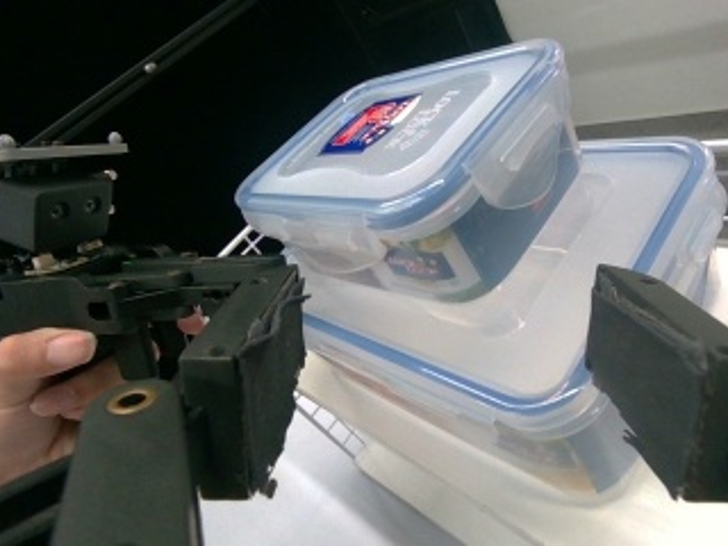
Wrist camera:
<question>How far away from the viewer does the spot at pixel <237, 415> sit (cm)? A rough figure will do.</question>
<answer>7 cm.</answer>
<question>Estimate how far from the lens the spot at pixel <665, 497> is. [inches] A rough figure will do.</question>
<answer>6 in.</answer>
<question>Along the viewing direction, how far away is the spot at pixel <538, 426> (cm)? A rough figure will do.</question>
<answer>13 cm.</answer>
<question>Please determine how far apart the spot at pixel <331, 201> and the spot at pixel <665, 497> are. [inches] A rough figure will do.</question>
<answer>6 in.</answer>
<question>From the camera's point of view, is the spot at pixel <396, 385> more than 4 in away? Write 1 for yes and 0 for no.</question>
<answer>1</answer>
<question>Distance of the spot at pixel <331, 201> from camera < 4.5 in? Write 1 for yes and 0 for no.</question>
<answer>0</answer>
